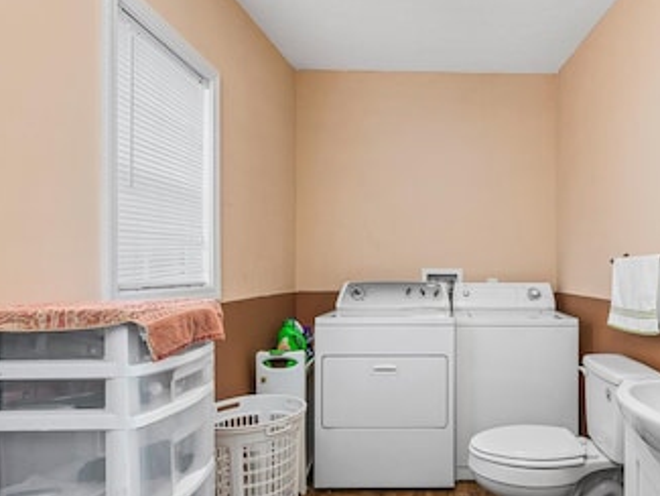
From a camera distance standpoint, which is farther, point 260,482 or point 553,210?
point 553,210

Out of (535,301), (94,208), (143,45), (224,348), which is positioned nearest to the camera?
(94,208)

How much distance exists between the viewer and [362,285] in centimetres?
325

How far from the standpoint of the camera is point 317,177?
3.56 meters

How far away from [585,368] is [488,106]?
1.91 meters

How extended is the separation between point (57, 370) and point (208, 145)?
151 cm

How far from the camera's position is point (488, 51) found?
3.05 m

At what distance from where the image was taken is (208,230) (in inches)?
98.3

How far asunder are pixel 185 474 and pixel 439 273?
2315 mm

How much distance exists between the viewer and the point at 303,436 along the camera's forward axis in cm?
266

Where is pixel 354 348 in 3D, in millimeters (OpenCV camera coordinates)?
(145, 505, 2764)

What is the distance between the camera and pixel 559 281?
3226 millimetres

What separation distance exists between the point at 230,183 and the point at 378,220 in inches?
44.1

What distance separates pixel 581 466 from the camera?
181 centimetres

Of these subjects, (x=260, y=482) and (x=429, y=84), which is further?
(x=429, y=84)

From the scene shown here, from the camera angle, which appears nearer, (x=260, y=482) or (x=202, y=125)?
(x=260, y=482)

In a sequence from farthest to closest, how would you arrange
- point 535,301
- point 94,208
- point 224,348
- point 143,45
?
1. point 535,301
2. point 224,348
3. point 143,45
4. point 94,208

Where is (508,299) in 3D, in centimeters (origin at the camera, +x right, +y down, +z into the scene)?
(107, 31, 310)

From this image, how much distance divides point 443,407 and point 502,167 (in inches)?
62.5

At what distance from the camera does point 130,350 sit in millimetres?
1153

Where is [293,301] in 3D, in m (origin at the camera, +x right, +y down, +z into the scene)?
(-0.19, 0.34, 3.53)

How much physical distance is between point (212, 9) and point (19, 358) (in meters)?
1.73

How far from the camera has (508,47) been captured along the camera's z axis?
2.98 meters
